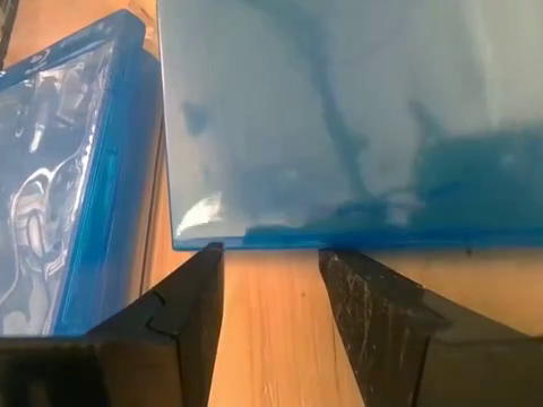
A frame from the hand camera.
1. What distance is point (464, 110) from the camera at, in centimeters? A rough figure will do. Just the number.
9
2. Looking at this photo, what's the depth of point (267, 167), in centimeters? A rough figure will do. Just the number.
11
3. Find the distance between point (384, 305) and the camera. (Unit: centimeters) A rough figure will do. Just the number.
7
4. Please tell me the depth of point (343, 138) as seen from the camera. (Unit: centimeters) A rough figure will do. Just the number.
10
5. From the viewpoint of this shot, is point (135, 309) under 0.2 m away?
yep
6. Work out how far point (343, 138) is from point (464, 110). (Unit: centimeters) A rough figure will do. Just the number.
3
